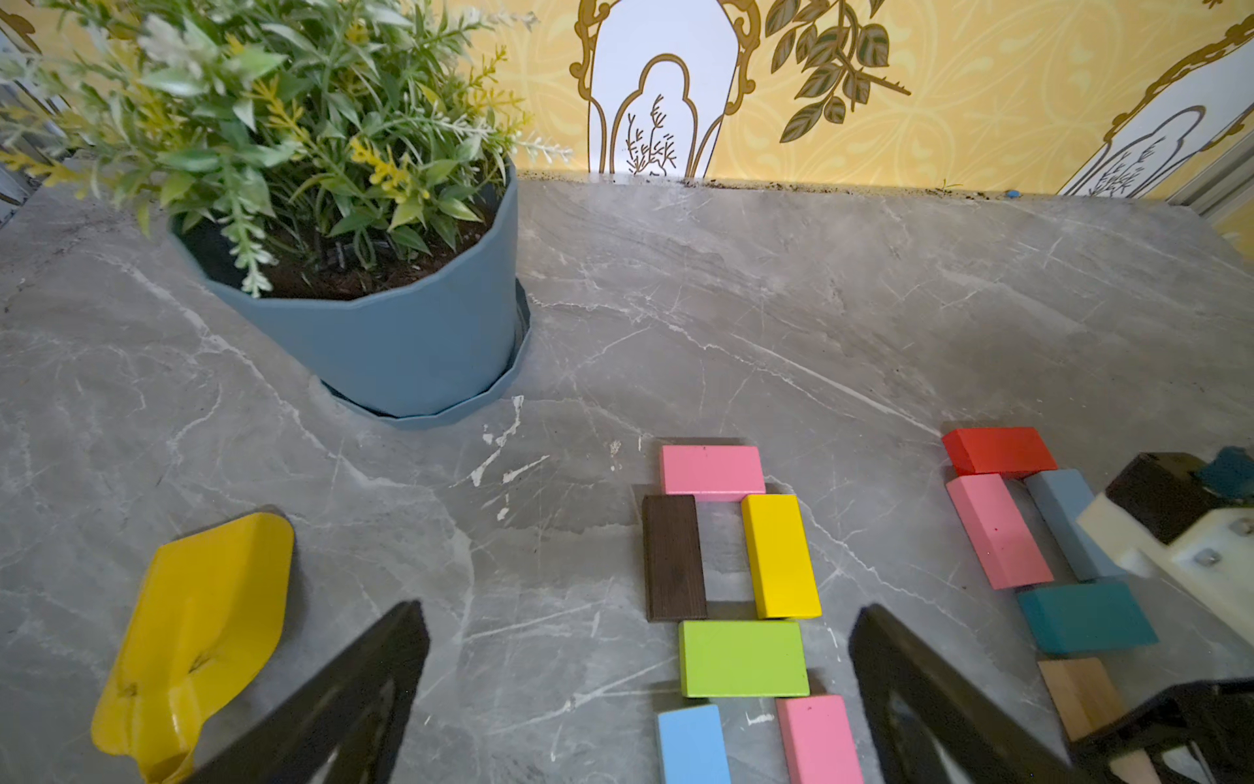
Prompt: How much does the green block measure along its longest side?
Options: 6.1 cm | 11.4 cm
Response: 6.1 cm

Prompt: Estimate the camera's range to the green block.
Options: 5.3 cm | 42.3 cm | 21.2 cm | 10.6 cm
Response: 21.2 cm

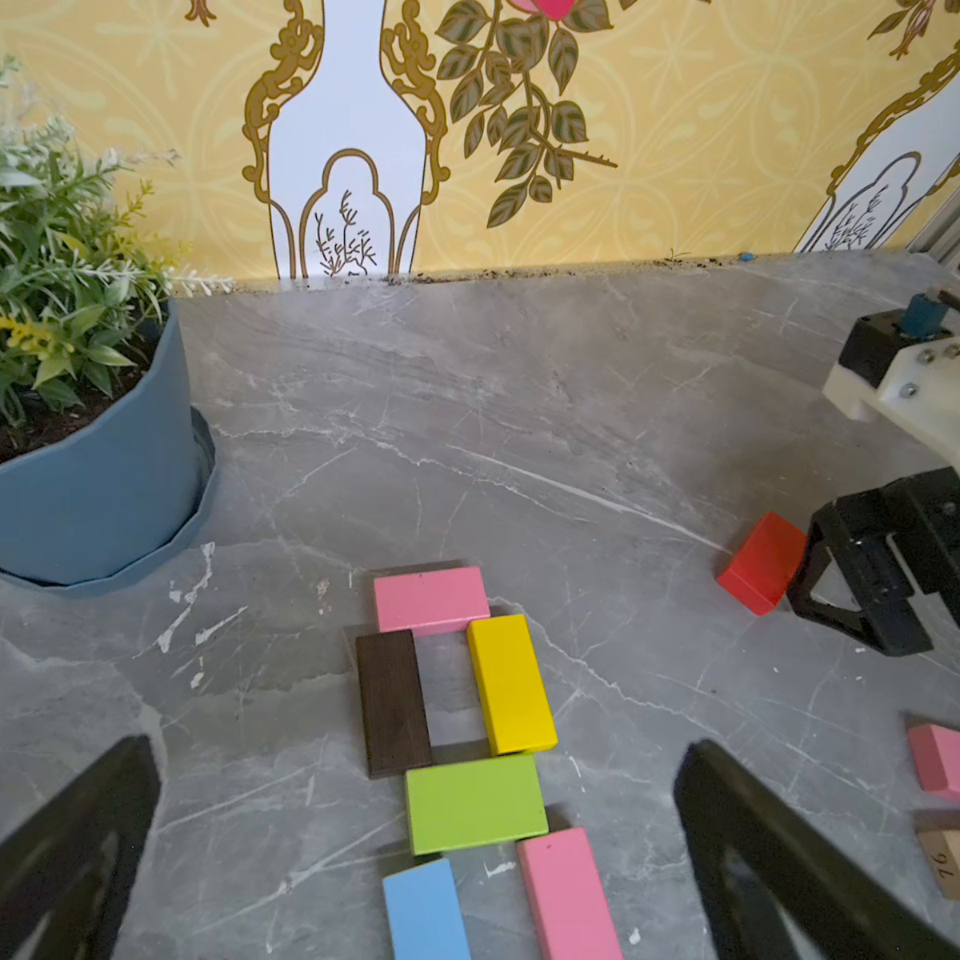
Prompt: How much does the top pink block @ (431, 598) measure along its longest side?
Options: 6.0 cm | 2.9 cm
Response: 6.0 cm

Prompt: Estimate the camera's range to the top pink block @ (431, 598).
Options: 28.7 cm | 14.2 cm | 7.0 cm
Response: 28.7 cm

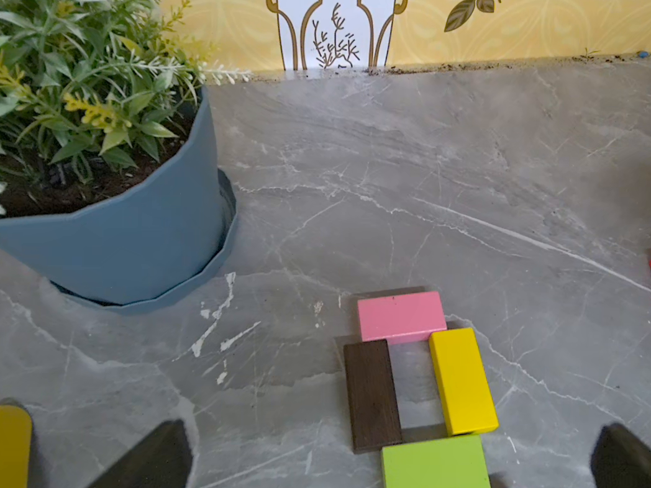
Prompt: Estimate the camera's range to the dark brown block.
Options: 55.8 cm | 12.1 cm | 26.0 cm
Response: 26.0 cm

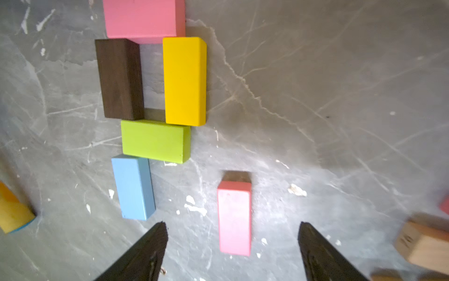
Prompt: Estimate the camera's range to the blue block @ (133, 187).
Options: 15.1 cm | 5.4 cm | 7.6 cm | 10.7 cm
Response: 15.1 cm

